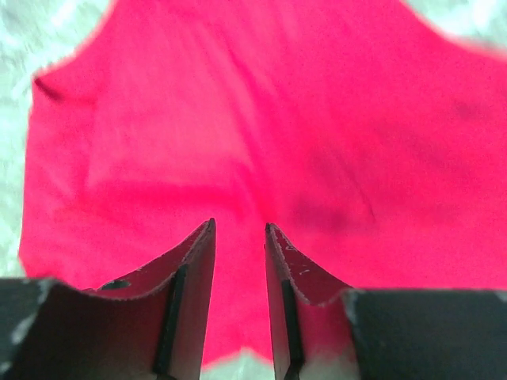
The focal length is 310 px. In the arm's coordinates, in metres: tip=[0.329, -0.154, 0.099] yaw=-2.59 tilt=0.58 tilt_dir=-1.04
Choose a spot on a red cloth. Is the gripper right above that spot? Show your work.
Red cloth: pixel (329, 120)
Spot straight below the gripper: (244, 181)
Gap right in the picture ≈ 0.060 m
Gap up in the picture ≈ 0.045 m
Picture right, in the arm's axes = (cos(yaw), sin(yaw)) = (cos(-2.59), sin(-2.59)) = (-0.852, -0.524)
Picture up, in the arm's axes = (-sin(yaw), cos(yaw)) = (0.524, -0.852)
Move = gap right × picture right + gap up × picture up = 0.060 × (-0.852, -0.524) + 0.045 × (0.524, -0.852) = (-0.028, -0.070) m
Goal = tip + move = (0.329, -0.154) + (-0.028, -0.070) = (0.301, -0.224) m
Distance to move = √((-0.028)² + (-0.070)²) = 0.075 m
Lined up (within 0.02 m)? 0.075 ≥ 0.02, so no
